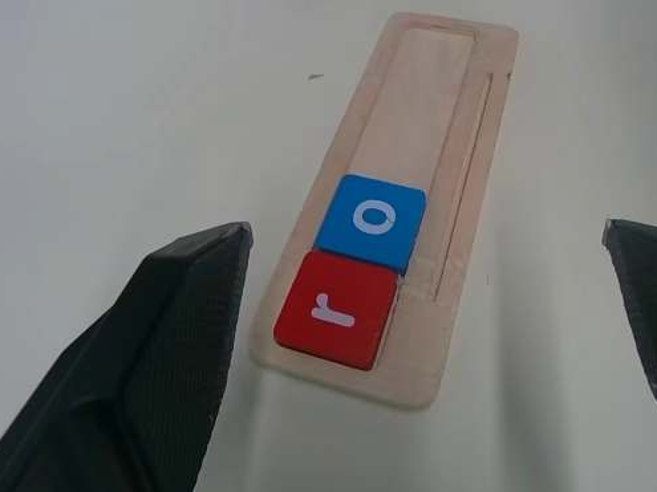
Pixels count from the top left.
> what is distance of the blue block at (374, 216) to the camera
A: 6.2 inches
B: 9.6 inches
C: 4.0 inches
A: 6.2 inches
> Estimate, in the real 3D scene, the distance from the wooden tray at (424, 113) to the blue block at (374, 216).
A: 4.1 inches
B: 8.2 inches
C: 1.0 inches
D: 2.0 inches
D: 2.0 inches
> From this photo, how wide is the wooden tray?
A: 3.7 inches
B: 6.5 inches
C: 11.5 inches
D: 2.1 inches
D: 2.1 inches
> What's the grasp width for the blue block at (374, 216)?
A: 1.1 inches
B: 0.6 inches
A: 1.1 inches
